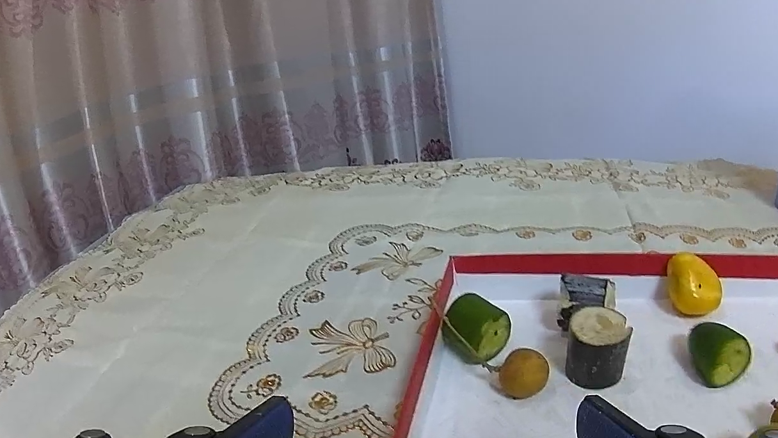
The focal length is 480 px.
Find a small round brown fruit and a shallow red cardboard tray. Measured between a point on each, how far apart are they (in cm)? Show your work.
Small round brown fruit: at (524, 372), depth: about 24.4 cm
Shallow red cardboard tray: at (633, 263), depth: about 31.7 cm
Offset in the image plane: about 11.1 cm
Depth offset = 31.7 - 24.4 = 7.3 cm
Straight-line distance = sqrt(offset in the image plane^2 + depth offset^2) = sqrt(11.1^2 + 7.3^2) = 13.3 cm
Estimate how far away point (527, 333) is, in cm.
30.3
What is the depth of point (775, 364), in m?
0.25
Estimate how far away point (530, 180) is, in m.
0.56
